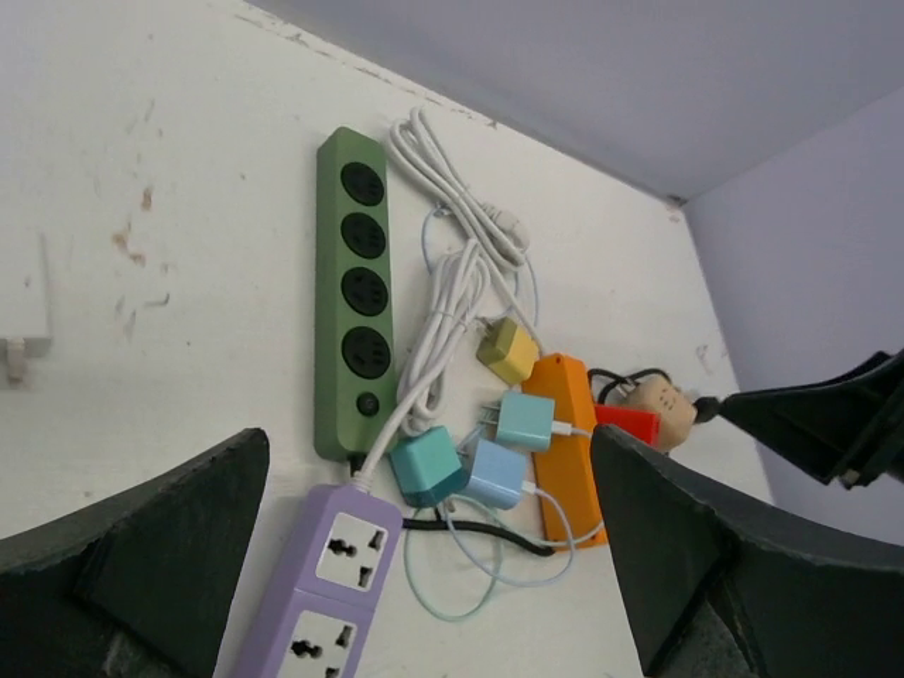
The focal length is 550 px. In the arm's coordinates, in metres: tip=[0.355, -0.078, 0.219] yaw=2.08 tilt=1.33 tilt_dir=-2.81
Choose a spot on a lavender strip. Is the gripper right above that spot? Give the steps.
Lavender strip: at (318, 595)
Spot straight below the gripper: (213, 515)
Error right in the picture ≈ 0.046 m
Error up in the picture ≈ -0.039 m
Picture right, in the arm's axes = (cos(yaw), sin(yaw)) = (cos(2.08), sin(2.08)) = (-0.487, 0.873)
Picture up, in the arm's axes = (-sin(yaw), cos(yaw)) = (-0.873, -0.487)
Move = error right × picture right + error up × picture up = 0.046 × (-0.487, 0.873) + (-0.039) × (-0.873, -0.487) = (0.012, 0.059) m
Target = tip + move = (0.355, -0.078) + (0.012, 0.059) = (0.367, -0.019) m
Distance to move = √(0.012² + 0.059²) = 0.060 m
Lined up (within 0.02 m)? 0.060 ≥ 0.02, so no
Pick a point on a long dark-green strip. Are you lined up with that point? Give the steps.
Long dark-green strip: at (353, 298)
Spot straight below the gripper: (213, 515)
Error right in the picture ≈ 0.058 m
Error up in the picture ≈ 0.142 m
Picture right, in the arm's axes = (cos(yaw), sin(yaw)) = (cos(2.08), sin(2.08)) = (-0.487, 0.873)
Picture up, in the arm's axes = (-sin(yaw), cos(yaw)) = (-0.873, -0.487)
Move = error right × picture right + error up × picture up = 0.058 × (-0.487, 0.873) + 0.142 × (-0.873, -0.487) = (-0.152, -0.019) m
Target = tip + move = (0.355, -0.078) + (-0.152, -0.019) = (0.203, -0.097) m
Distance to move = √((-0.152)² + (-0.019)²) = 0.153 m
Lined up (within 0.02 m)? 0.153 ≥ 0.02, so no
